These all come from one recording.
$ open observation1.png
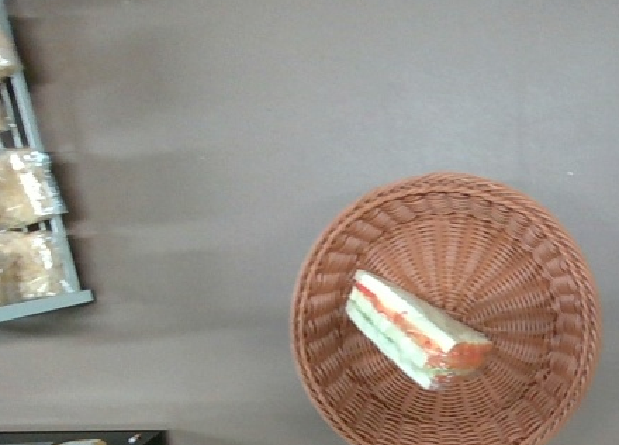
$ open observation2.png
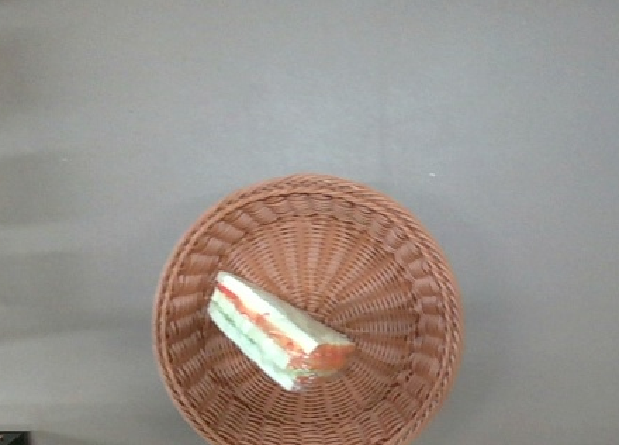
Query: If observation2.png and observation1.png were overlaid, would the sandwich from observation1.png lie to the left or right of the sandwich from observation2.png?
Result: right
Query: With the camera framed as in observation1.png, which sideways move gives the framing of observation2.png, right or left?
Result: right
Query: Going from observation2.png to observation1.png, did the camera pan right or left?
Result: left
